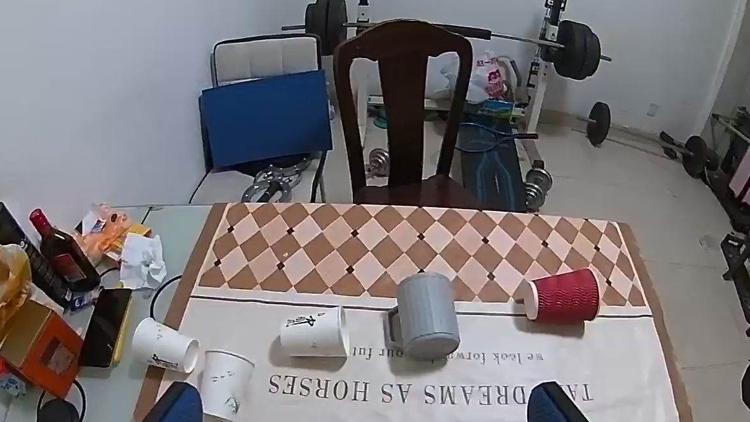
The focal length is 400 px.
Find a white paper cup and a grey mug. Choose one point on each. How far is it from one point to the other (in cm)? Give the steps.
White paper cup: pixel (157, 344), depth ≈ 49.6 cm
Grey mug: pixel (425, 313), depth ≈ 50.6 cm
Difference across the image ≈ 37.3 cm
Depth difference = 50.6 − 49.6 = 1.0 cm
Straight-line distance = √(difference across the image² + depth difference²) = √(37.3² + 1.0²) = 37.3 cm
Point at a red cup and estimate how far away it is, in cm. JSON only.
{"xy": [565, 298], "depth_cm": 52.9}
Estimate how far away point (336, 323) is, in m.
0.51
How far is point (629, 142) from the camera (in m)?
2.19
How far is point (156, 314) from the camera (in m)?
0.60
